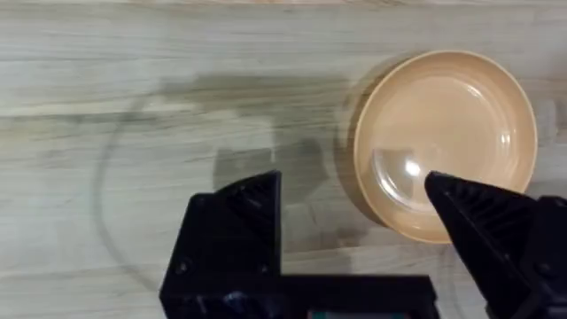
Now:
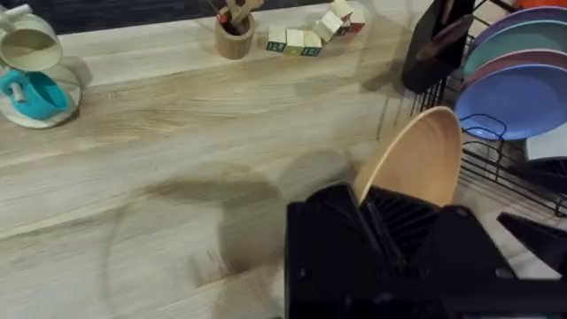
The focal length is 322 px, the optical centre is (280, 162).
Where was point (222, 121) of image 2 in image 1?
[379, 8]
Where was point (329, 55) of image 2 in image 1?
out of view
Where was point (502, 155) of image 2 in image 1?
out of view
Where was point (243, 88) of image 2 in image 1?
out of view
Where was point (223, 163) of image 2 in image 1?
[364, 78]
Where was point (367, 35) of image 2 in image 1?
out of view
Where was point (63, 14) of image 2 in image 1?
out of view
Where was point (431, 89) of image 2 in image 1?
out of view
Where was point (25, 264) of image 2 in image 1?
[59, 158]
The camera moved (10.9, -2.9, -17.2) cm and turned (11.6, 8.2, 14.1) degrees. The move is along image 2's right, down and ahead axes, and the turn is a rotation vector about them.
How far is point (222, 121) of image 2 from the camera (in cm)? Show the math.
Same point in image 1: (379, 8)
Lens distortion: small
With the camera's turn undone = (379, 8) rotated by (-11.6, -8.2, -14.1) degrees = (297, 72)
Parallax in x = 297 - 222 = 75 px
Pixels from centre = 297 - 280 = 17 px
Depth = (focal length * move right - pixels from centre * move ahead) / parallax = (322 * 10.9 - 17 * (-17.2)) / 75 = (3509.8 - (-292.4)) / 75 = 3802.2 / 75 = 50.7 cm
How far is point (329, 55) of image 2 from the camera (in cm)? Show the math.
Same point in image 1: out of view, so can't triangulate
Depth by eye ≈ 58.0 cm
